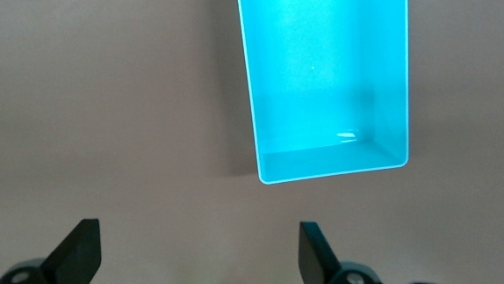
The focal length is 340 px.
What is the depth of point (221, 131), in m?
0.632
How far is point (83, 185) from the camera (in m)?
0.656
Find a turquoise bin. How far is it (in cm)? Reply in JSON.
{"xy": [325, 26], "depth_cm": 58.8}
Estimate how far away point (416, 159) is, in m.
0.646
